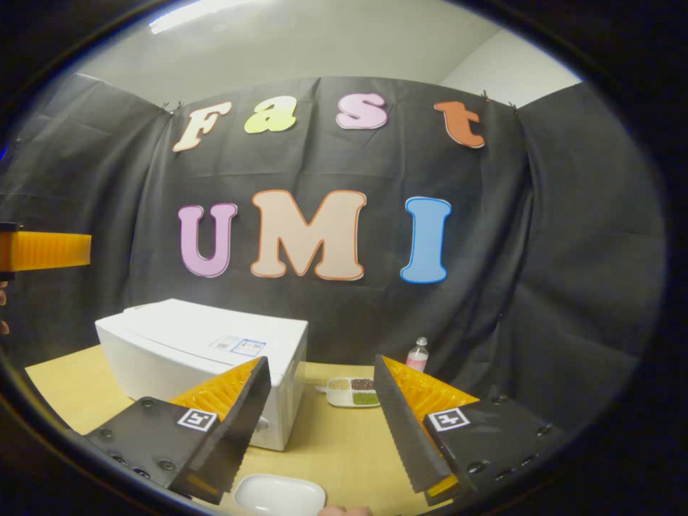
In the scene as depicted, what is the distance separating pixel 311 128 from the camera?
2.416 feet

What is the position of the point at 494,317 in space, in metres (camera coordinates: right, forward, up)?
(0.581, 0.712, -0.251)

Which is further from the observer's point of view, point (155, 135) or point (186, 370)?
point (155, 135)

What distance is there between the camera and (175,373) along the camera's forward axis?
0.722 feet

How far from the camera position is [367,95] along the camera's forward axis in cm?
73.2

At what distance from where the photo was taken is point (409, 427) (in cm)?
6.6

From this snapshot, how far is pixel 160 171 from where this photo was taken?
716mm

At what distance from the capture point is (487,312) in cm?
71.5

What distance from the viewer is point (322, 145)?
2.426ft

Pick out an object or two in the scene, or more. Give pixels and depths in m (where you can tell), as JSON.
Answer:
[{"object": "white dish", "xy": [280, 496]}, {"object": "oven", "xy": [202, 358]}, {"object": "bottle", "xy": [417, 355], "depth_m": 0.580}]

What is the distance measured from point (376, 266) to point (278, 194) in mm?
436

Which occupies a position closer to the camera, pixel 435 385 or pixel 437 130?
pixel 435 385

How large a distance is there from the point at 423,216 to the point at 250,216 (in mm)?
595

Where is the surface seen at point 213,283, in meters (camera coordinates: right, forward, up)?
(-0.486, 0.753, -0.107)

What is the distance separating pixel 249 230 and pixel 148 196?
0.575 meters

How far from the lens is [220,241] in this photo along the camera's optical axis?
0.745 meters

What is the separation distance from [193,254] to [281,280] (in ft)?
1.221

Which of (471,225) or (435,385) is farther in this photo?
(471,225)
